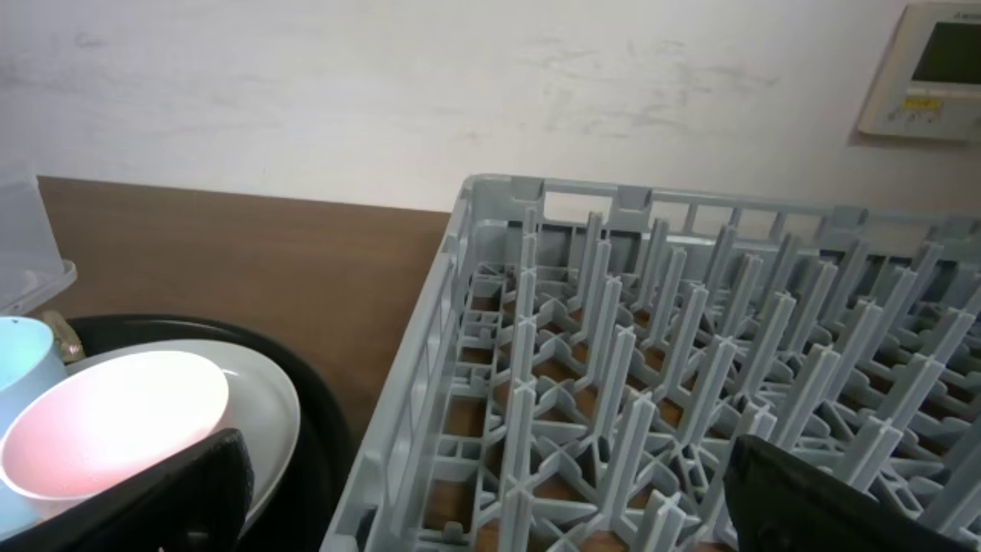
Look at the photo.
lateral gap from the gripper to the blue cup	8 in to the left
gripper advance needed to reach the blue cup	4 in
